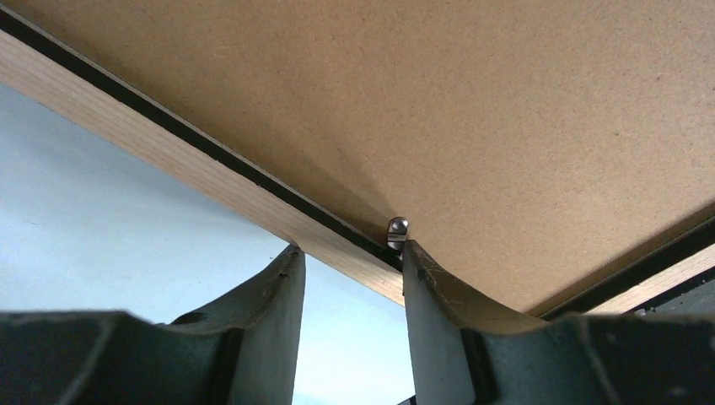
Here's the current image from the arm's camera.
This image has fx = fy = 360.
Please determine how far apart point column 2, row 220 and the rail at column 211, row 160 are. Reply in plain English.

About 10.7 centimetres apart.

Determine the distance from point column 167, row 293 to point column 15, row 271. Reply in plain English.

roughly 6.5 centimetres

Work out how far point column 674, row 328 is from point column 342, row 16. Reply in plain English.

About 9.9 centimetres apart.

